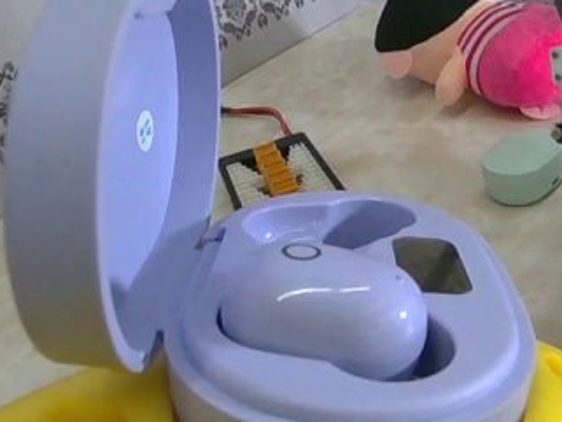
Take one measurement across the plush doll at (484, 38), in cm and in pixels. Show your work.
Real size ≈ 8.8 cm
Endpoints: (449, 104), (505, 1)
Size in pixels = √((505 − 449)² + (104 − 1)²) = 117 px
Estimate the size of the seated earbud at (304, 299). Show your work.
Real size ≈ 2.1 cm
Endpoints: (230, 280), (426, 332)
Size in pixels = √((426 − 230)² + (332 − 280)²) = 203 px
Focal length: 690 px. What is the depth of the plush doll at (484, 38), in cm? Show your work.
Distance = focal length × real size / size in pixels = 690 × 8.8 / 117 = 51.9 cm
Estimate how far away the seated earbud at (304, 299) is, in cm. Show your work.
Distance = focal length × real size / size in pixels = 690 × 2.1 / 203 = 7.1 cm
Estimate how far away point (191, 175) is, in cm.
11.8
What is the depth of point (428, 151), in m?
0.48
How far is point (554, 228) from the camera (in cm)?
37.8
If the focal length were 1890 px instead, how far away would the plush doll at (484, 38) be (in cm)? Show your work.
Distance = focal length × real size / size in pixels = 1890 × 8.8 / 117 = 142.2 cm
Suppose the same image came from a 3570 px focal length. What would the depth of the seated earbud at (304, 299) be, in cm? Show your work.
Distance = focal length × real size / size in pixels = 3570 × 2.1 / 203 = 36.9 cm
